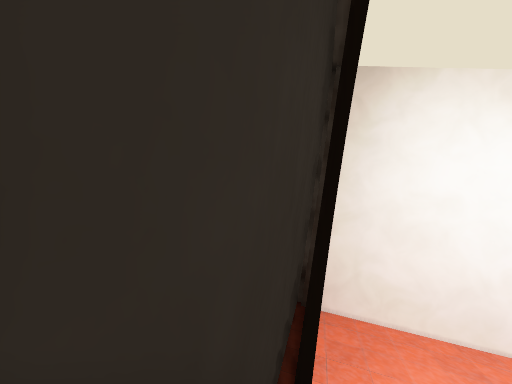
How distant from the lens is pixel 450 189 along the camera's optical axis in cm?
257.8

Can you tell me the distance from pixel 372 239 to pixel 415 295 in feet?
2.18

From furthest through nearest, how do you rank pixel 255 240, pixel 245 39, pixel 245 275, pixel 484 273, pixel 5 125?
pixel 484 273
pixel 255 240
pixel 245 275
pixel 245 39
pixel 5 125

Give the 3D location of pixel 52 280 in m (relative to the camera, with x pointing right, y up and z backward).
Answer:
(-0.082, -0.036, -0.104)

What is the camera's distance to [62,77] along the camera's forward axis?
0.318 ft

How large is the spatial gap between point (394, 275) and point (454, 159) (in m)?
1.30

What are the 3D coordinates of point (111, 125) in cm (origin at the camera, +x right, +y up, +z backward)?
(-6.8, 3.1, -12.1)

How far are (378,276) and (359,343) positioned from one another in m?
0.73

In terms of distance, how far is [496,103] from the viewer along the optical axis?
8.298 ft

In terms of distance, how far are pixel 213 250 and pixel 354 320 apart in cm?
292.2

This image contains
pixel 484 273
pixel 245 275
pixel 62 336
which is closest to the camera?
pixel 62 336

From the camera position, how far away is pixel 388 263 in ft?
8.76

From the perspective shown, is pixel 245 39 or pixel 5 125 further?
pixel 245 39

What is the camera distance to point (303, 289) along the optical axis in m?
2.86

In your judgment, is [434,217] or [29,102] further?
[434,217]

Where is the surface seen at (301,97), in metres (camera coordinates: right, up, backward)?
(0.134, 0.278, -0.765)

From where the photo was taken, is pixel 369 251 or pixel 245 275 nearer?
pixel 245 275

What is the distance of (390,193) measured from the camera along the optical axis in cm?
270.6

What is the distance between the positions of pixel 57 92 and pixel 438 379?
264.7 cm

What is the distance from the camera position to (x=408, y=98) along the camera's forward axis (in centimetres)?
272.0

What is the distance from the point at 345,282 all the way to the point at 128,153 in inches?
117.24

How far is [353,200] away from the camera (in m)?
2.79

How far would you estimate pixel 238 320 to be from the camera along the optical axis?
1.355ft
